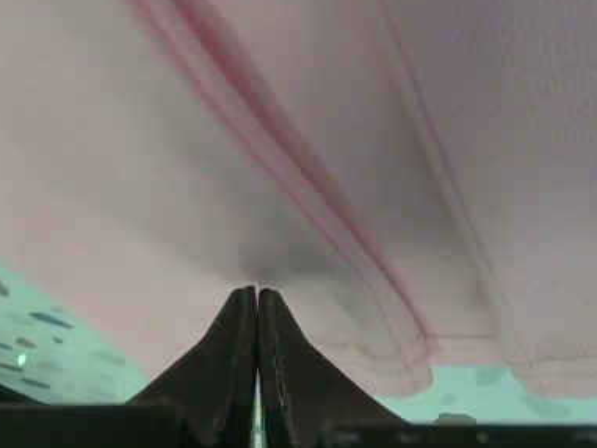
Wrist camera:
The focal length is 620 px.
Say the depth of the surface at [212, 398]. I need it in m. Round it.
About 0.08 meters.
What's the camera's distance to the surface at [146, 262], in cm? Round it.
About 16 centimeters.
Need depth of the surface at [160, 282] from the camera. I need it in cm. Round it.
About 17 centimeters.
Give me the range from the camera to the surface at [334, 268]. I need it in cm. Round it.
About 14 centimeters.
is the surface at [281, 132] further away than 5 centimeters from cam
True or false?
True.
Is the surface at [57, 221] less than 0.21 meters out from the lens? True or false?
True.
